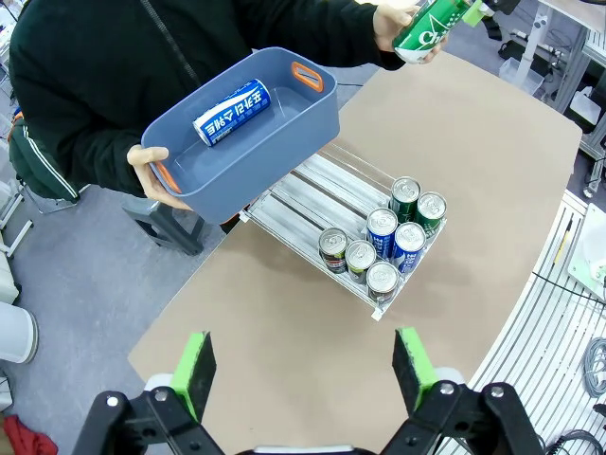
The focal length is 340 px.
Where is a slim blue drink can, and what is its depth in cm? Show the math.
Position in the image: (411, 239)
Endpoints: (394, 246), (422, 249)
Size in pixels = √((422 − 394)² + (249 − 246)²) = 28 px
Physical size ≈ 4.5 cm
Depth = focal length × physical size / size in pixels = 340 × 4.5 / 28 = 54.6 cm
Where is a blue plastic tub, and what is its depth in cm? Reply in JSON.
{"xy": [218, 179], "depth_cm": 41.7}
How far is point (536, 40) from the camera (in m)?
1.212
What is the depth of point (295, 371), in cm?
61.9
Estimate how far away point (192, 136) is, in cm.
54.3
